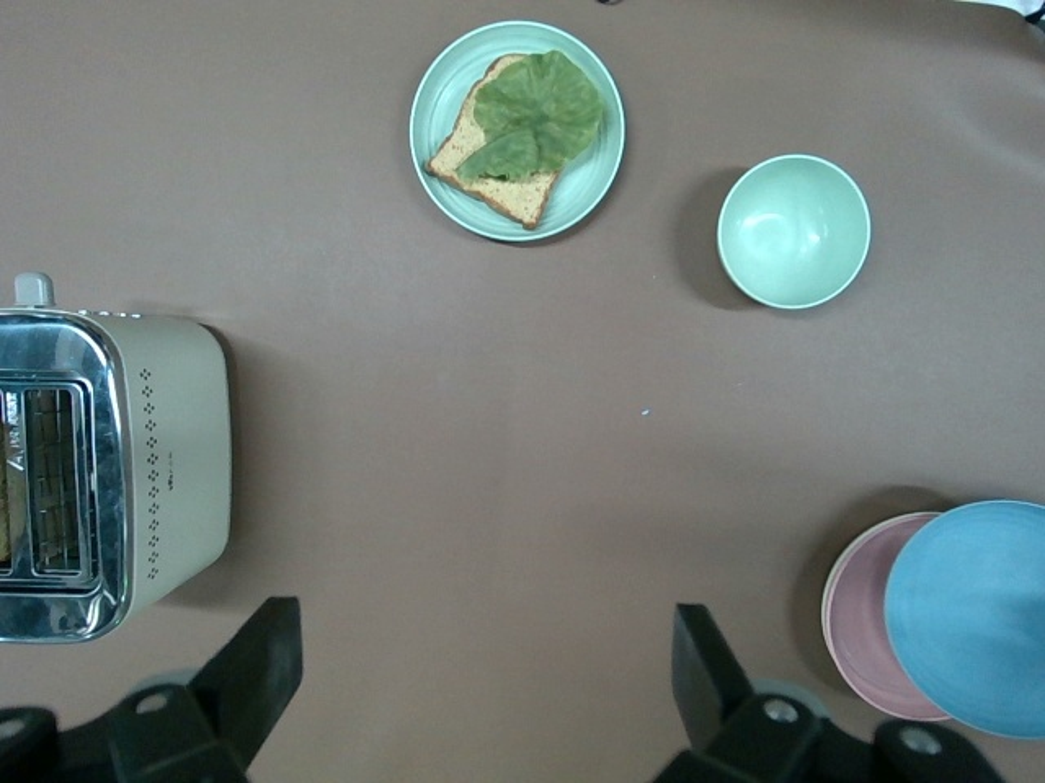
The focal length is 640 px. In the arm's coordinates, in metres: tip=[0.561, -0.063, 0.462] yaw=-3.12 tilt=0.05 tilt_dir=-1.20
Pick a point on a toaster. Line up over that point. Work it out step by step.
Toaster: at (115, 398)
Where the gripper would land: (525, 440)
Gap right in the image ≈ -0.294 m
Gap up in the image ≈ 0.054 m
Image right, in the arm's axes = (cos(yaw), sin(yaw)) = (cos(-3.12), sin(-3.12)) = (-1.000, -0.022)
Image up, in the arm's axes = (-sin(yaw), cos(yaw)) = (0.022, -1.000)
Move = gap right × image right + gap up × image up = -0.294 × (-1.000, -0.022) + 0.054 × (0.022, -1.000) = (0.295, -0.048) m
New position = tip + move = (0.561, -0.063) + (0.295, -0.048) = (0.856, -0.111) m
Distance to move = √(0.295² + (-0.048)²) = 0.299 m
Lined up before the move (within 0.02 m)? 0.299 ≥ 0.02, so no
